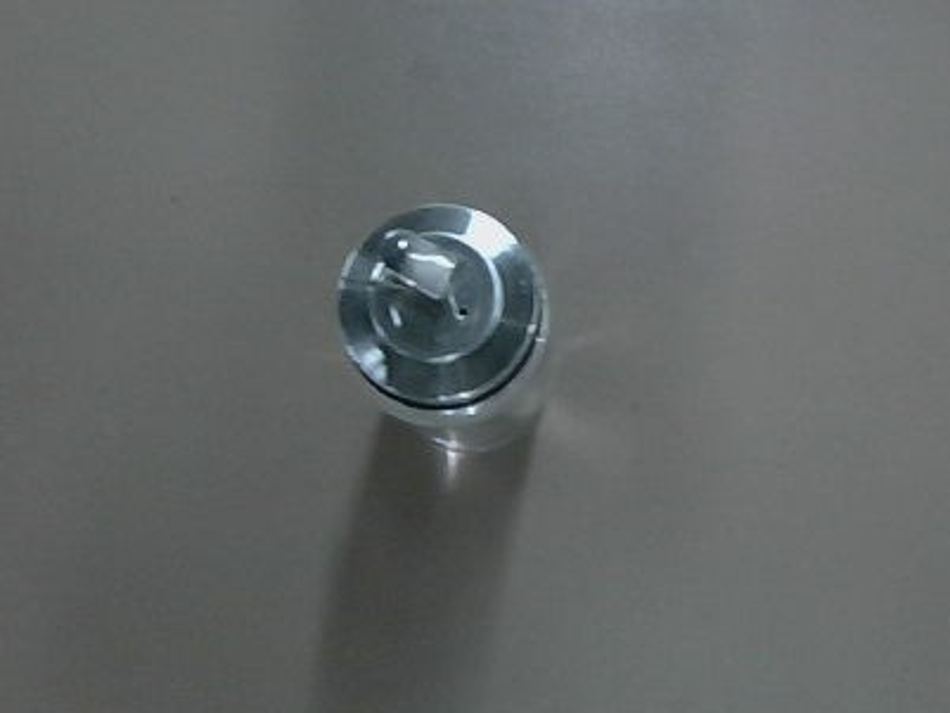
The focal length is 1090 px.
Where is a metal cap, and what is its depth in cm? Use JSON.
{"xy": [439, 297], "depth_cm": 30.3}
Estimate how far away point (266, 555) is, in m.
0.410
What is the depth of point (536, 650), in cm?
41.1
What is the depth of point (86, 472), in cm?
41.1
